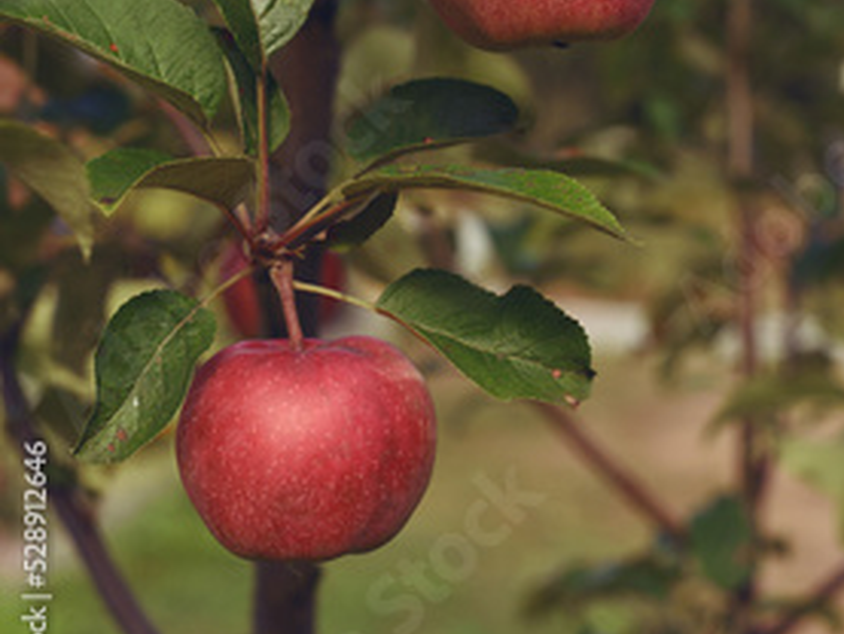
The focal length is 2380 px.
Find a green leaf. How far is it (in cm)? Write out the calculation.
Pixel: (495, 184)
Opposite edges: (348, 181), (617, 220)
Size in pixels = √((617 − 348)² + (220 − 181)²) = 272 px
Physical size ≈ 7.1 cm
Distance from the camera = focal length × physical size / size in pixels = 2380 × 7.1 / 272 = 62.1 cm
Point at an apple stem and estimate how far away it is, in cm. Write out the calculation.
Pixel: (287, 300)
Opposite edges: (278, 260), (300, 352)
Size in pixels = √((300 − 278)² + (352 − 260)²) = 95 px
Physical size ≈ 2.7 cm
Distance from the camera = focal length × physical size / size in pixels = 2380 × 2.7 / 95 = 67.6 cm
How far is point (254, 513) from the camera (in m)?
0.657
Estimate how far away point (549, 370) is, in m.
0.658
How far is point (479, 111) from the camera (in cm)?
72.9
